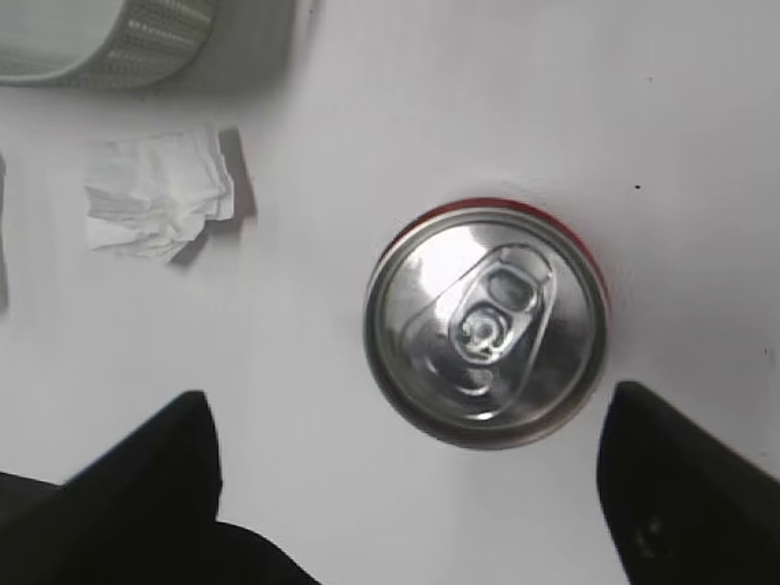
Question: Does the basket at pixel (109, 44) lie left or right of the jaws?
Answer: left

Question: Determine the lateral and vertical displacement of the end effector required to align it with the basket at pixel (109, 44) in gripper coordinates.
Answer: 91 millimeters to the left; 59 millimeters up

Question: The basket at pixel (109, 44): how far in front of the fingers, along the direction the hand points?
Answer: 128 millimeters

